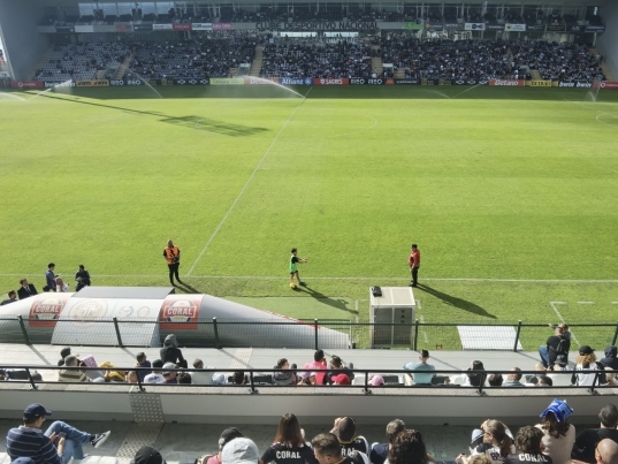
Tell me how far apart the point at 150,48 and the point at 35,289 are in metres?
69.3

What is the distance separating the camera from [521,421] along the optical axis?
637 centimetres

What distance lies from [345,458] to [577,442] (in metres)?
2.75

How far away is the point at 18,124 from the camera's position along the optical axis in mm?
38155

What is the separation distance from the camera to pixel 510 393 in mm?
6230

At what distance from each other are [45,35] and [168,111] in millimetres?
47302

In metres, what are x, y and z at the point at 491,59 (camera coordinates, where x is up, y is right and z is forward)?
(24.12, 25.63, 65.35)

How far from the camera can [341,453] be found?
4110 millimetres

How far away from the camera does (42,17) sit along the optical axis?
7544cm

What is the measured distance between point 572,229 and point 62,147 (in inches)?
1126

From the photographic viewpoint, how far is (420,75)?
199 ft

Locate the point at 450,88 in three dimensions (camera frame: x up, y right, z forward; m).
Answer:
(17.16, 16.96, 56.13)

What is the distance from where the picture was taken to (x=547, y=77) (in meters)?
59.8

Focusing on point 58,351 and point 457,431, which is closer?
point 457,431

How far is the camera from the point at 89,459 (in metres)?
5.87

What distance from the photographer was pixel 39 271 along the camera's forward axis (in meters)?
15.6

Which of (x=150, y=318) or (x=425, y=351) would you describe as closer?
(x=425, y=351)

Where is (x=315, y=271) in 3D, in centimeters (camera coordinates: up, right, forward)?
(-124, 24, 1507)

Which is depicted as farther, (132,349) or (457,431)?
(132,349)

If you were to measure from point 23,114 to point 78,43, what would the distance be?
4117 centimetres

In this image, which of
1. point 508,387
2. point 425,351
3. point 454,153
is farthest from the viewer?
point 454,153

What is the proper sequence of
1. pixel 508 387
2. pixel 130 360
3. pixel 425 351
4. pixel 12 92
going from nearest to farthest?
pixel 508 387
pixel 425 351
pixel 130 360
pixel 12 92

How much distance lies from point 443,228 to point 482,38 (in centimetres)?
6495
